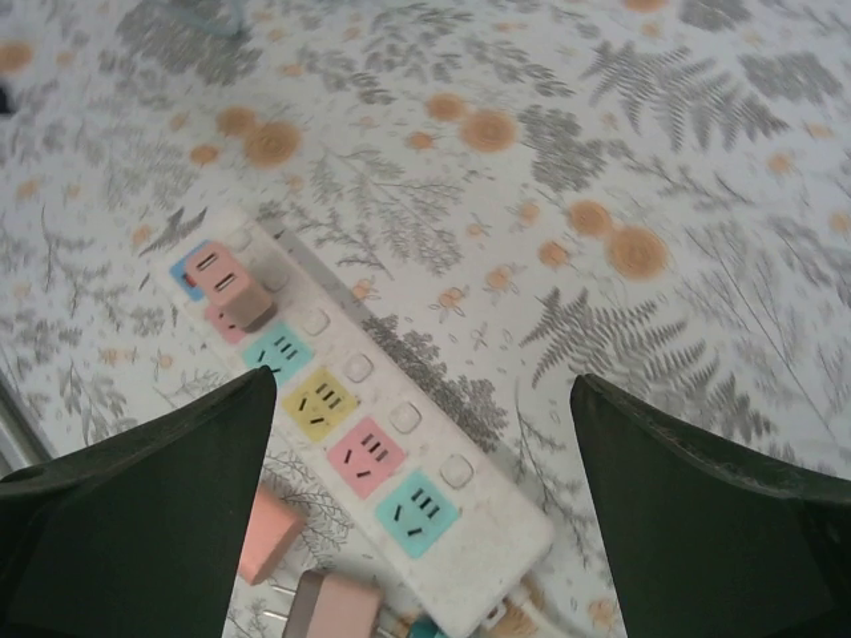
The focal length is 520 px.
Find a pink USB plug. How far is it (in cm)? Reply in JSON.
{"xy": [214, 269], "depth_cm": 29.3}
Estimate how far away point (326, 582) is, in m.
0.276
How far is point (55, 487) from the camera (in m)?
0.066
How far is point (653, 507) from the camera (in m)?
0.095
